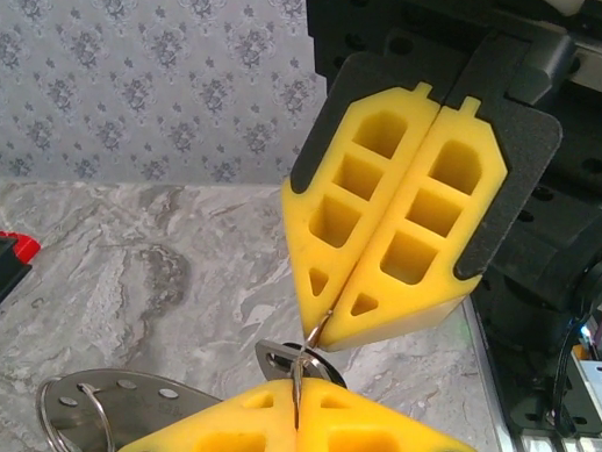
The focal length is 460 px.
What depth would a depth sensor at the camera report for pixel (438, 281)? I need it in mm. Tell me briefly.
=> Roughly 102 mm from the viewpoint.
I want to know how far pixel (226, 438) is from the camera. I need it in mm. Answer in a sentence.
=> The depth is 70 mm.
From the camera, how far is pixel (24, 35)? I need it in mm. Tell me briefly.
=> 616 mm, roughly.
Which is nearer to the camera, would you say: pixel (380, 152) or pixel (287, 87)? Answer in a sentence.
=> Pixel (380, 152) sits closer.
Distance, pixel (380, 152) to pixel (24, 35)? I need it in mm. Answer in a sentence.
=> It comes to 682 mm.
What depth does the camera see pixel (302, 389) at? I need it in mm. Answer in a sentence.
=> Its depth is about 83 mm.
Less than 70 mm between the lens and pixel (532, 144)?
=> Nope.
